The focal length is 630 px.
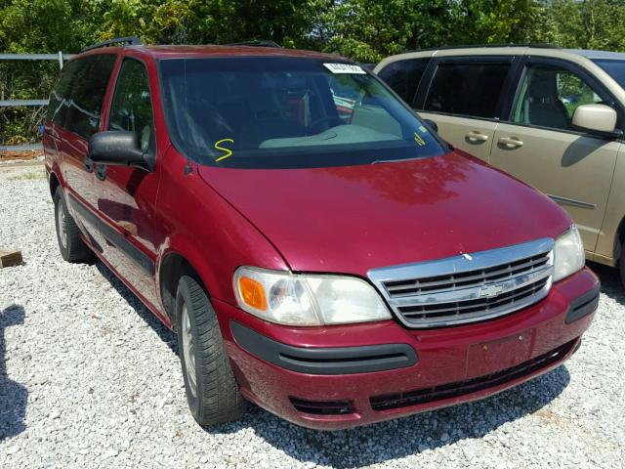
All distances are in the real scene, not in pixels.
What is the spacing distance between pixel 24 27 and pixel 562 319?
13217 millimetres

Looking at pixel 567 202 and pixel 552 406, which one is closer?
pixel 552 406

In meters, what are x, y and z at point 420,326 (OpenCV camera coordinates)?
(0.41, 0.35, 2.43)

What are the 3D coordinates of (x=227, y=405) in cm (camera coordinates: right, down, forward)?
(-38, 76, 282)

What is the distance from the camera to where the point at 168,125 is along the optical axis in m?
3.24

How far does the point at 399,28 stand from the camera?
14.0 m

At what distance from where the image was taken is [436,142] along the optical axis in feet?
12.3

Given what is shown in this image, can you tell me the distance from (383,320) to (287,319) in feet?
1.19

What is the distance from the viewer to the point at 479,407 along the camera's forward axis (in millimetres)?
3191

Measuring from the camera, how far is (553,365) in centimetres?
289

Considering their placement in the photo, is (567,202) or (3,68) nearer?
(567,202)

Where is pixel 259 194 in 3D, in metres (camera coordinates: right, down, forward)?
(-0.23, -0.17, 2.77)

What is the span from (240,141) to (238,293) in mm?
1043

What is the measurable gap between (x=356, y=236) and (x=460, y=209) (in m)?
0.56

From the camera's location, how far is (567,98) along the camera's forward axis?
16.5 feet

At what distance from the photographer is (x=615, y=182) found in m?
4.50

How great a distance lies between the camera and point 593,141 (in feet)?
15.3

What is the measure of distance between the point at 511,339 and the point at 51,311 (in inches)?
128

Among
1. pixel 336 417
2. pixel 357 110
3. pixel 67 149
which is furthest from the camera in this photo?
pixel 67 149

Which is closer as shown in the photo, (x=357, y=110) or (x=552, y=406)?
(x=552, y=406)

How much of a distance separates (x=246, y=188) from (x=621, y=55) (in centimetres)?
398

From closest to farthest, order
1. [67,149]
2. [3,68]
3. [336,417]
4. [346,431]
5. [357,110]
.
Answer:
[336,417] → [346,431] → [357,110] → [67,149] → [3,68]

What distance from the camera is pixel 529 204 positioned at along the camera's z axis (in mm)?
3012
